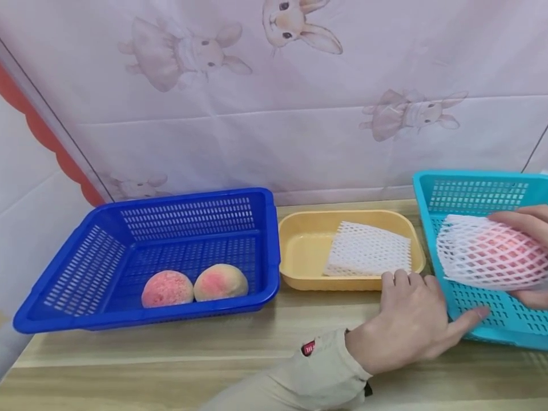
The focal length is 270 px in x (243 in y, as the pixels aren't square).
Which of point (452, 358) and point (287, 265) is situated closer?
point (452, 358)

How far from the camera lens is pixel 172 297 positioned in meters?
0.416

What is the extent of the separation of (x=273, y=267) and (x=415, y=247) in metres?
0.238

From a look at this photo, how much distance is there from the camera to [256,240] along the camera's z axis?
0.568 meters

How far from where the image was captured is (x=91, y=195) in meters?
0.615

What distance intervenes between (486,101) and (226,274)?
22.43 inches

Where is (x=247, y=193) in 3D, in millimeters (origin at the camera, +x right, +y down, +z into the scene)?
(-51, -27, 547)

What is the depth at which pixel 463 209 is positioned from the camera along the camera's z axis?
0.538m

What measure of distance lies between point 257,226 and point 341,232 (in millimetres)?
182

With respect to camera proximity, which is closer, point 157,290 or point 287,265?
point 157,290

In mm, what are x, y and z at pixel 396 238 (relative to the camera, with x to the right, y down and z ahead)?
(210, 63, 455)

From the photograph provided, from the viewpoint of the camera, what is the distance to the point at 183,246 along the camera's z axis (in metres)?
0.581

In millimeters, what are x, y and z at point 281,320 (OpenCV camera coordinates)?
(12, 198, 427)

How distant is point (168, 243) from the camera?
59.3cm

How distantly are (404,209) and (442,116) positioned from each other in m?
0.226

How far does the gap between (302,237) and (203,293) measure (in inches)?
8.05

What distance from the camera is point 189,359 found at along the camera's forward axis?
0.402m

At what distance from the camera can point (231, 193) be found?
55.0 centimetres

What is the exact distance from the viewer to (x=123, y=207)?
1.860 feet

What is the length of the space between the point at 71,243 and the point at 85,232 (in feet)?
0.106

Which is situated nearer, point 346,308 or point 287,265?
point 346,308
